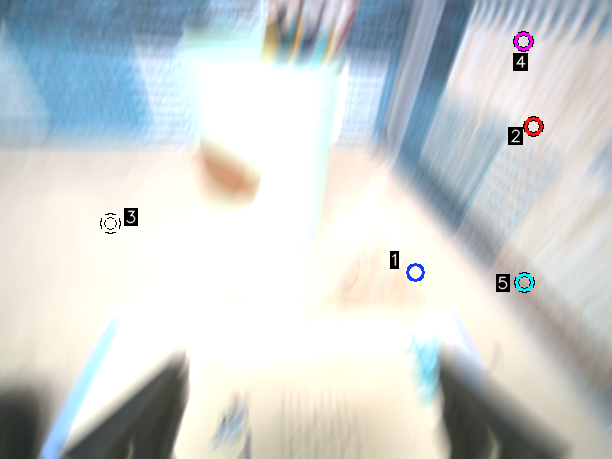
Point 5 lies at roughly 283 mm from the camera.
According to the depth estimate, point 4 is 265 mm from the camera.
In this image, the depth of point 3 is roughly 265 mm.
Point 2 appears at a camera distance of 262 mm.
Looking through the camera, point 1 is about 254 mm away.
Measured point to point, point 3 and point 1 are 311 mm apart.
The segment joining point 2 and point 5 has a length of 157 mm.
